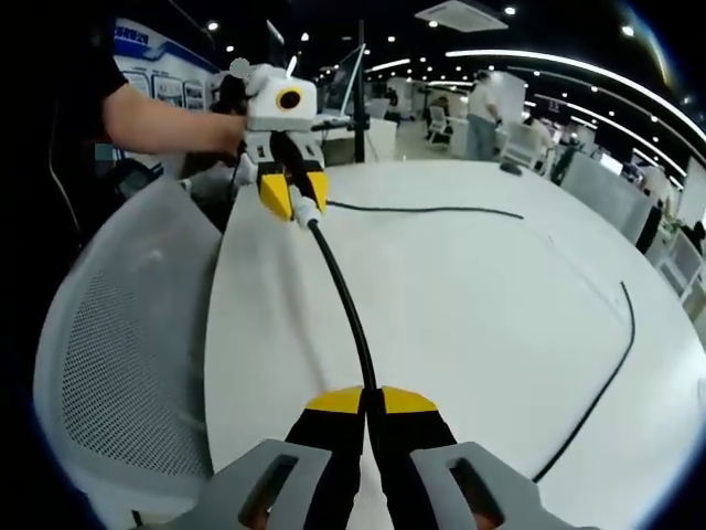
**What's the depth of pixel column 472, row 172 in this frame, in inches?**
25.4 inches.

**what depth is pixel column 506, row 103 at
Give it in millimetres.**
2581 millimetres.

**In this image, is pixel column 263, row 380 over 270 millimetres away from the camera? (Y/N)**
N.

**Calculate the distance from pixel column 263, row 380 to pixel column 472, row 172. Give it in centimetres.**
76.8 centimetres.

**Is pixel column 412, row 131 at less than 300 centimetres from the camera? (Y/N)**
N.

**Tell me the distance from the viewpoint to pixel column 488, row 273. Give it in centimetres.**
29.0 centimetres.

